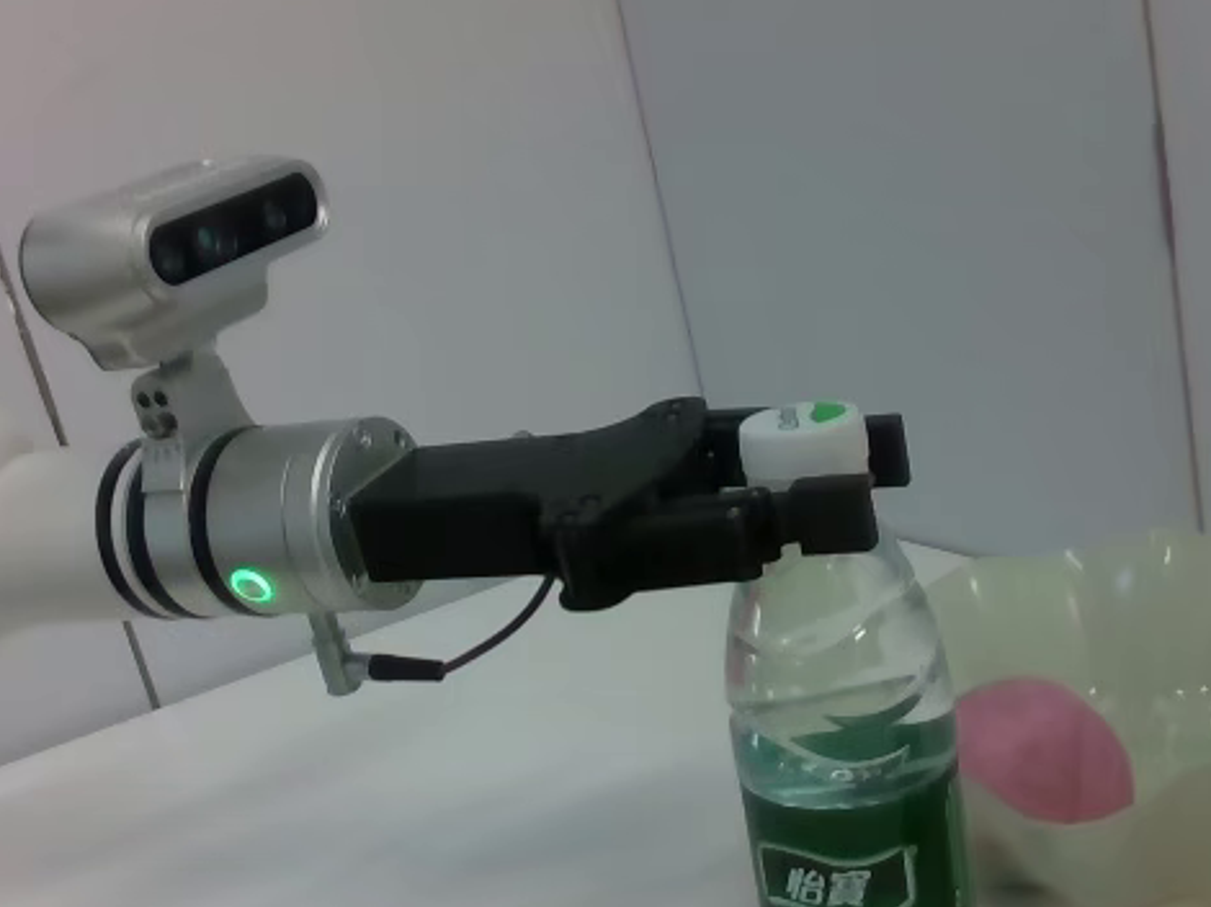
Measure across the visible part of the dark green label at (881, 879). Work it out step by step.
Physical size ≈ 5.4 cm
Endpoints: (762, 893), (967, 869)
Size in the image = √((967 - 762)² + (893 - 869)²) = 206 px
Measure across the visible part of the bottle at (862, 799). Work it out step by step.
Physical size ≈ 5.4 cm
Endpoints: (748, 816), (957, 786)
Size in the image = √((957 - 748)² + (816 - 786)²) = 211 px
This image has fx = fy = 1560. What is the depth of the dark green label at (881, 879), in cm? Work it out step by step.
Depth = focal length · physical size / size in the image = 1560 · 5.4 / 206 = 40.9 cm
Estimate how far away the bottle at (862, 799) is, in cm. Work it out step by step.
Depth = focal length · physical size / size in the image = 1560 · 5.4 / 211 = 39.9 cm
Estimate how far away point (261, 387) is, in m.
0.86
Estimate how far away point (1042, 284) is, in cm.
68.2
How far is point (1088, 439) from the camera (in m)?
0.69
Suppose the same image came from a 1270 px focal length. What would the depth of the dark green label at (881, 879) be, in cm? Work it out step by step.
Depth = focal length · physical size / size in the image = 1270 · 5.4 / 206 = 33.3 cm
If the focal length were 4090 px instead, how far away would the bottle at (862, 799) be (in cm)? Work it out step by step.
Depth = focal length · physical size / size in the image = 4090 · 5.4 / 211 = 104.7 cm
